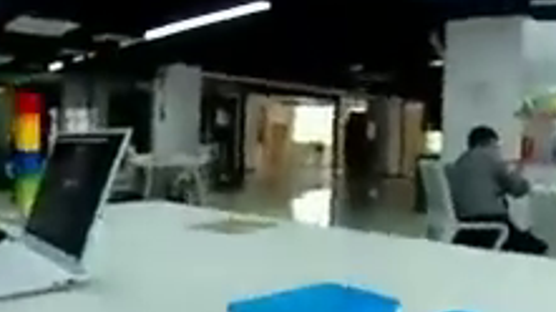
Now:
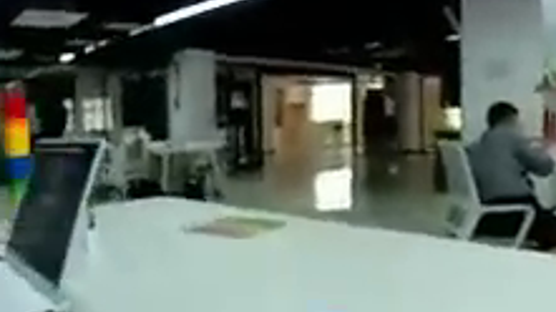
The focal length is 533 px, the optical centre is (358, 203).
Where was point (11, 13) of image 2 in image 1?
[5, 19]
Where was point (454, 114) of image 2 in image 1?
[434, 138]
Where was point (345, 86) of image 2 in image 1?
[328, 109]
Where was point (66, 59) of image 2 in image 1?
[55, 68]
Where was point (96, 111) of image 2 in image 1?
[80, 122]
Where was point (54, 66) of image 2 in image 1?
[42, 74]
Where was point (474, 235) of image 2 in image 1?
[452, 242]
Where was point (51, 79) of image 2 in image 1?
[39, 86]
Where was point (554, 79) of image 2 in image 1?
[534, 105]
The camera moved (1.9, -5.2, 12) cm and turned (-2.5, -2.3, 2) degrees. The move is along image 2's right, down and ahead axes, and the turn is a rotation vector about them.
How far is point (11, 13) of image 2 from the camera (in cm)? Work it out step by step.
In image 1: (5, 19)
Lens distortion: too large to triangulate
Estimated depth ≈ 453.5 cm
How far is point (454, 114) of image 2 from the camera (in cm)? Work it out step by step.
In image 1: (434, 138)
Lens distortion: small
Corrected for the turn = (434, 138) rotated by (2.5, 2.3, -2) degrees = (454, 111)
Disparity in y = 111 - 114 = -3 px, too small to triangulate
Estimated depth ≈ 475.9 cm
